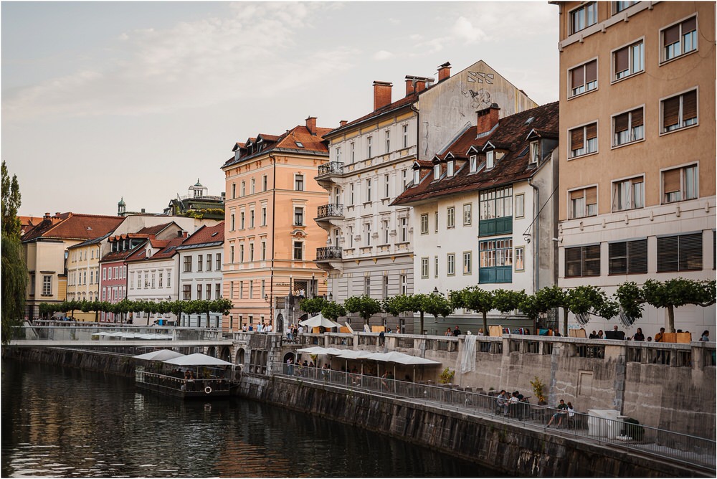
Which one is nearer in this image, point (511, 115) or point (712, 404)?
point (712, 404)

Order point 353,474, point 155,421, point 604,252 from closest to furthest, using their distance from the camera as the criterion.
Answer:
point 353,474, point 604,252, point 155,421

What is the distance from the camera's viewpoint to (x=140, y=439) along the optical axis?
41.2 meters

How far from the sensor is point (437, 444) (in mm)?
35125

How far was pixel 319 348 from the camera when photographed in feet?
176

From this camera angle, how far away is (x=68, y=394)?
58.6 metres

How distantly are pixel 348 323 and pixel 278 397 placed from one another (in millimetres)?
13418

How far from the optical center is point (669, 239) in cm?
3647

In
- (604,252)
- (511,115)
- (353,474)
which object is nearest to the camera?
(353,474)

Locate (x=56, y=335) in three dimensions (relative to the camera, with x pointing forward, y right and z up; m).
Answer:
(56.12, -17.77, -5.63)

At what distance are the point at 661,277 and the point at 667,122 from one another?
19.5 feet

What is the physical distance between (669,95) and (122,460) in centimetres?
2476

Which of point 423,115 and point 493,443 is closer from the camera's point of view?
point 493,443

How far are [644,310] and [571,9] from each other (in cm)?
1361

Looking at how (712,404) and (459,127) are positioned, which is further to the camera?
(459,127)

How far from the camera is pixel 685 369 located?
93.6ft

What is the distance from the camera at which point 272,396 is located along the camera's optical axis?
52594mm

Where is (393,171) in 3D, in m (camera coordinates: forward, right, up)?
(61.72, 2.29, 4.43)

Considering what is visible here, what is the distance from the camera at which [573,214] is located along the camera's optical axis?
42375mm

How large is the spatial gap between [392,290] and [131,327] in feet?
57.9

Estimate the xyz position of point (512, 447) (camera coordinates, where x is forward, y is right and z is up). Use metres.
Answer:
(30.47, 4.91, -6.63)

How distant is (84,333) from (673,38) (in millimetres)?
39225

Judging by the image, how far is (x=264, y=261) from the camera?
258ft
